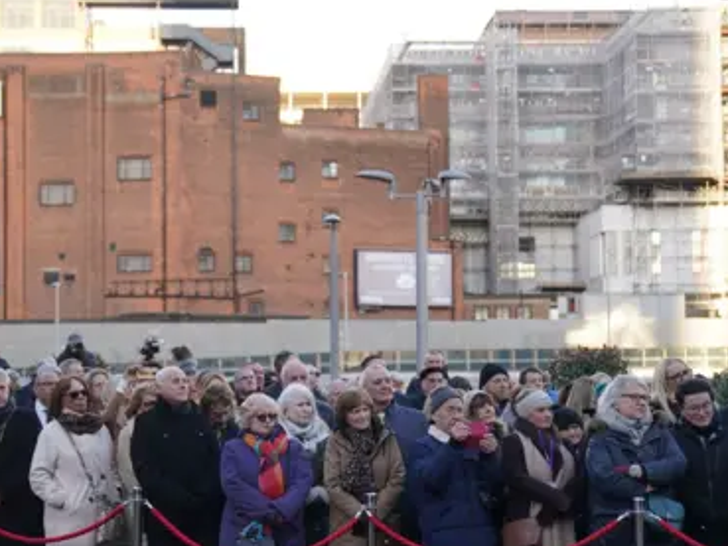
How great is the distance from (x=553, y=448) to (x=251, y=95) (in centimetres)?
5881

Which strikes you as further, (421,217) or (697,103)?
(697,103)

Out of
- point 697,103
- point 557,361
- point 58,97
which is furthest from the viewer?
point 697,103

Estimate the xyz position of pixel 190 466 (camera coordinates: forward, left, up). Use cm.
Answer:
(1087, 124, -138)

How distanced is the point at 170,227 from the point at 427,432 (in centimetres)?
5463

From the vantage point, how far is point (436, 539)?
10197 millimetres

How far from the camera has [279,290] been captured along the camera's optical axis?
69.0 m

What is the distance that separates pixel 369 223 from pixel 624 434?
61.8 metres

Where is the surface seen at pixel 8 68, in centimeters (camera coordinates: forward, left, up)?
(6356, 1485, 858)

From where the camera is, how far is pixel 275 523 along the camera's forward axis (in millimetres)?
10464

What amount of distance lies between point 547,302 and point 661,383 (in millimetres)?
68169

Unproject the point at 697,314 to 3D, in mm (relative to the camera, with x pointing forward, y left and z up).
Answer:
(78242, -16954, -2109)

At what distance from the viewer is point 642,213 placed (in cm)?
7957

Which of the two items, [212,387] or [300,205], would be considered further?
[300,205]

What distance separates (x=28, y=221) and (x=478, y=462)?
56152mm

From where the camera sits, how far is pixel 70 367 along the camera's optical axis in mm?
12598

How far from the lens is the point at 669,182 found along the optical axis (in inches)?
3115

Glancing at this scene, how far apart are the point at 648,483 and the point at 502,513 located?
1.09m

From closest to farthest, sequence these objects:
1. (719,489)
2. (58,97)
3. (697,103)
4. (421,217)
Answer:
(719,489)
(421,217)
(58,97)
(697,103)

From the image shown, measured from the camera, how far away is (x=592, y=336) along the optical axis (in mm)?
66602

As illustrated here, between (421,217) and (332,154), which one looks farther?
(332,154)

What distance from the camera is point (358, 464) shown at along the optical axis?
415 inches

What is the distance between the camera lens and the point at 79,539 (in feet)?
36.2
